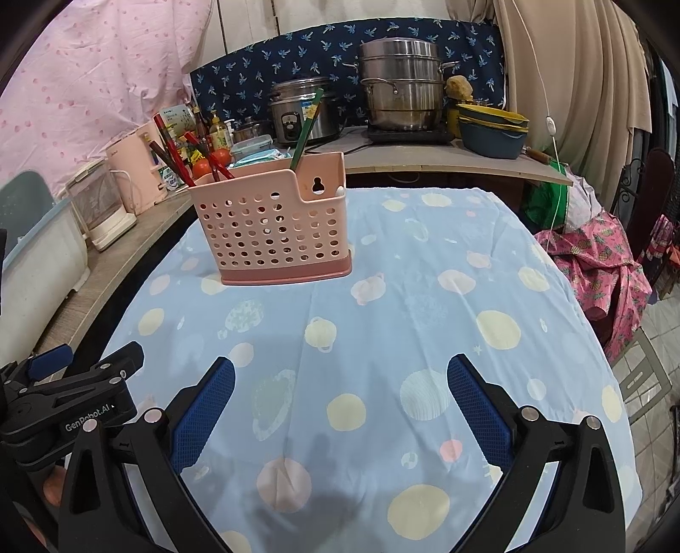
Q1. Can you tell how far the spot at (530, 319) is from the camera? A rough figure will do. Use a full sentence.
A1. The range from the camera to the spot at (530, 319) is 25 cm.

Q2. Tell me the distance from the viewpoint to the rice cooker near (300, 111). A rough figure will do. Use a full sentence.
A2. The photo places the rice cooker near (300, 111) at a depth of 75 cm.

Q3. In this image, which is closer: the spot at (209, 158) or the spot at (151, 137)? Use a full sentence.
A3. In this photo, of the spot at (209, 158) and the spot at (151, 137), the one closer to the camera is the spot at (209, 158).

